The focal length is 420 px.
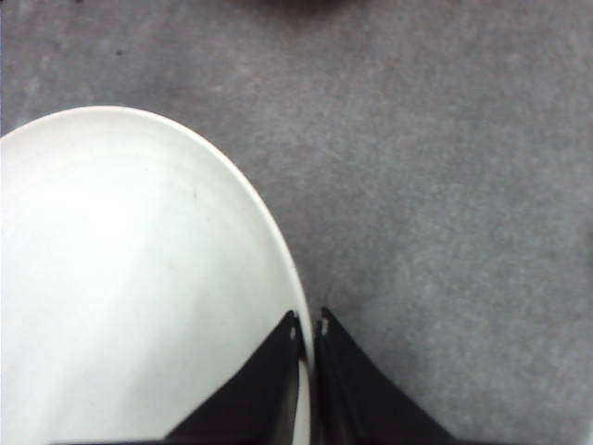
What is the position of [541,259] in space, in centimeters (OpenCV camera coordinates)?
(7.1, 1.1, 12.9)

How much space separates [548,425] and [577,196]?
68mm

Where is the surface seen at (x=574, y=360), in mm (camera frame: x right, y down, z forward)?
(77, 40, 122)

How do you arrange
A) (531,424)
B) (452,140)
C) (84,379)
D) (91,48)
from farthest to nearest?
(91,48) > (84,379) > (452,140) > (531,424)

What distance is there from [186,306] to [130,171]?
0.193ft

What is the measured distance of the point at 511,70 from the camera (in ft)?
0.458

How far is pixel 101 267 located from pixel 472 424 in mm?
146

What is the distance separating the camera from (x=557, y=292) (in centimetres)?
12.6

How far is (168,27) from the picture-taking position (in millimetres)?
186

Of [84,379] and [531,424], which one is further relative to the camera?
[84,379]

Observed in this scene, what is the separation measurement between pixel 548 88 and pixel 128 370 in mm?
176

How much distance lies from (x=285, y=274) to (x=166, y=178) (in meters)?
0.066

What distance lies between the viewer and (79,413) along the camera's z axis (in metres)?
0.162

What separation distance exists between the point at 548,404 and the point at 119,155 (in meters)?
0.170

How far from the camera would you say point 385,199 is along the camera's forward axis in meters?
0.147

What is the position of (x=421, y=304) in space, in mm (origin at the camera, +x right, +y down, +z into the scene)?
(37, 27, 137)

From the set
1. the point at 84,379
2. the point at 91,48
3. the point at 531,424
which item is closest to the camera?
the point at 531,424

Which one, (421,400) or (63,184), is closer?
(421,400)

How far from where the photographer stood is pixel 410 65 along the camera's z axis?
15.1cm

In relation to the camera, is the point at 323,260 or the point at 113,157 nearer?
the point at 323,260

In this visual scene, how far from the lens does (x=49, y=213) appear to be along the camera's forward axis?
0.180 metres

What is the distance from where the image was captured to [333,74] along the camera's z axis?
159 mm

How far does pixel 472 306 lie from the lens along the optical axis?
0.133m
